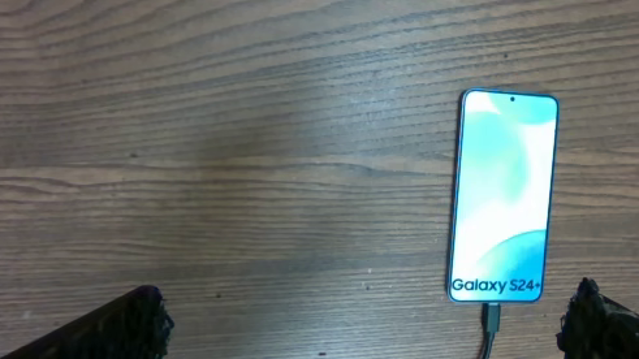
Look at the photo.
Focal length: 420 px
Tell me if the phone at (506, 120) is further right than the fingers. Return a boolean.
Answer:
true
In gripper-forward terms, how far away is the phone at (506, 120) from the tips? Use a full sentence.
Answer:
Along the gripper's pointing direction, the phone at (506, 120) lies ahead of the fingertips by 0.220 m.
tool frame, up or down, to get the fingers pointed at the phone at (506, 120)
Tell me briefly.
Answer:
You'd move down.
